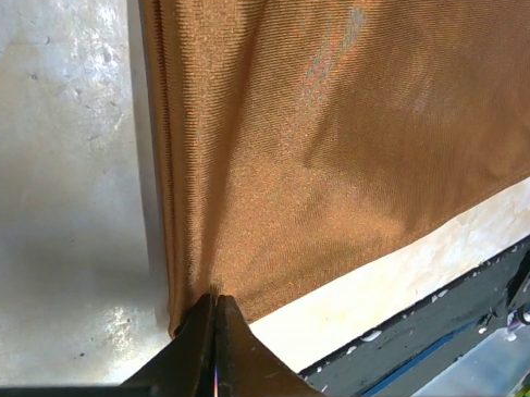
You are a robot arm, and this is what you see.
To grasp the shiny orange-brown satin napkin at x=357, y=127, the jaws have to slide right.
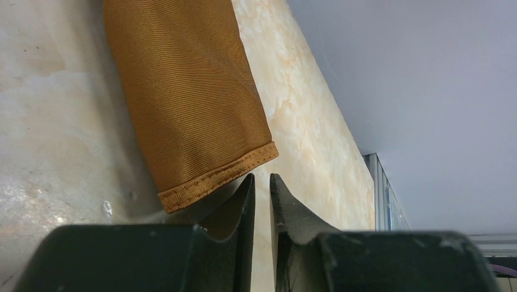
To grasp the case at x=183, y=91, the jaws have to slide left.
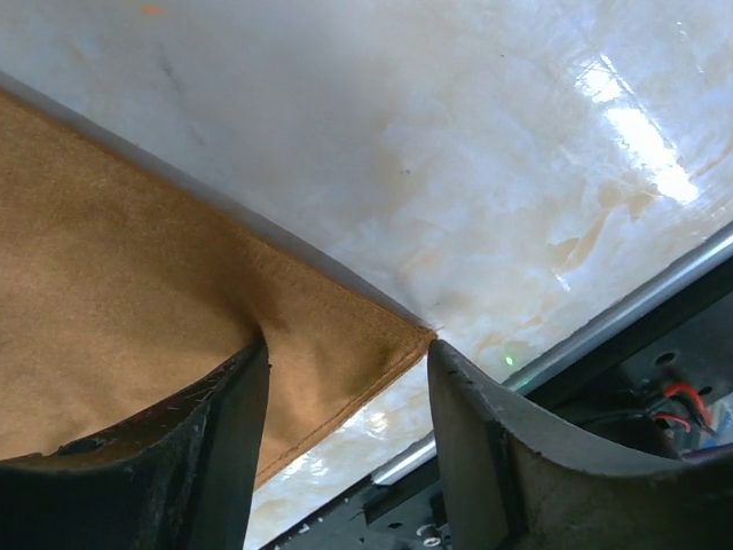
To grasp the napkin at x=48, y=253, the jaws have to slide left.
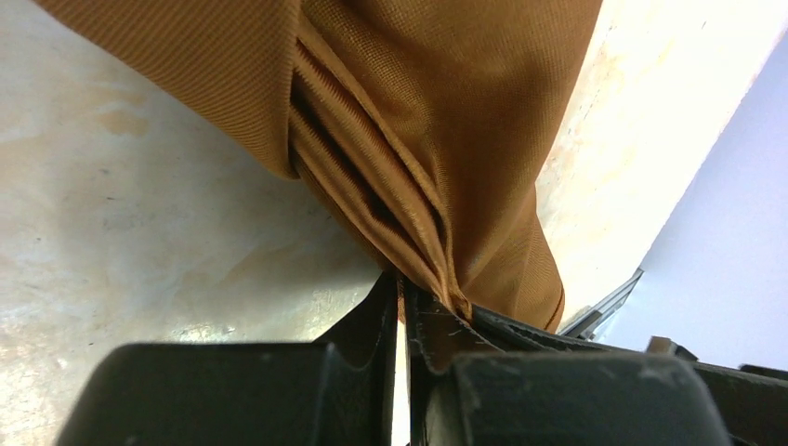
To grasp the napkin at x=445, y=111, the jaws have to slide right.
